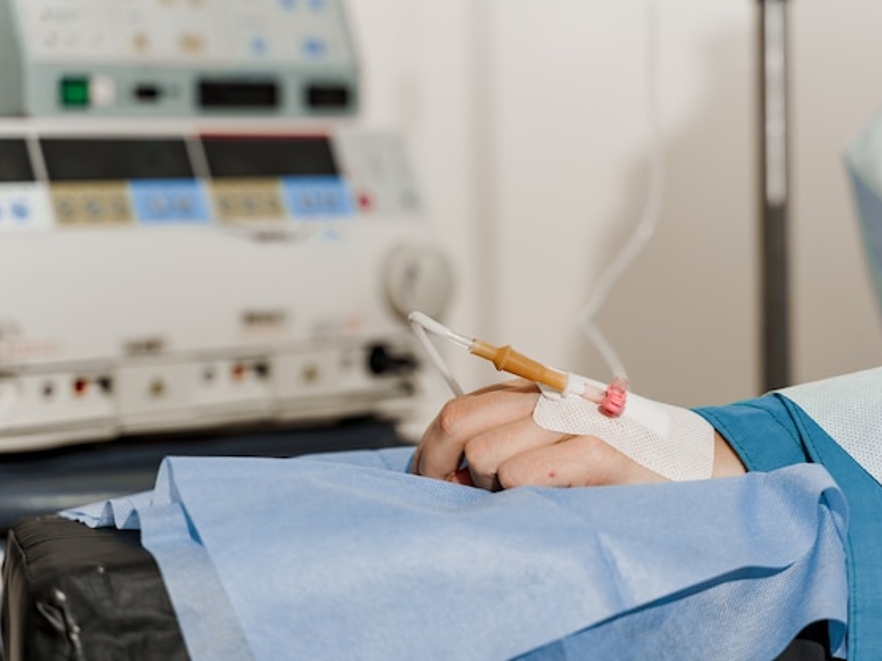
From one end to the other, the display screen at column 115, row 159 is roughly 10.6 cm.
Seen from the camera, of the white adhesive tape at column 638, row 433 and the display screen at column 115, row 159 the further one is the display screen.
